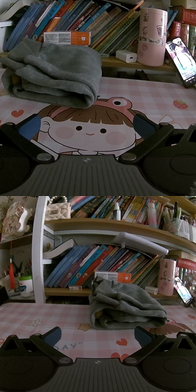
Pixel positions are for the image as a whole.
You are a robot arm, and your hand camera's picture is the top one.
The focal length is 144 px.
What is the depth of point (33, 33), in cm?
48.6
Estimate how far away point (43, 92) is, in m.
0.253
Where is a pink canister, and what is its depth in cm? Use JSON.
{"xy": [152, 37], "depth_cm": 34.6}
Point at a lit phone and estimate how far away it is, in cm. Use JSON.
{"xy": [183, 62], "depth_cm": 35.6}
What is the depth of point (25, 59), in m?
0.256
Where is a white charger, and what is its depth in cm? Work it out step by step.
Location: (126, 56)
Endpoints: (115, 53), (136, 59)
Apparent size = √((136 - 115)² + (59 - 53)²) = 22 px
Physical size ≈ 6.5 cm
Distance from the camera = focal length × physical size / apparent size = 144 × 6.5 / 22 = 42.5 cm
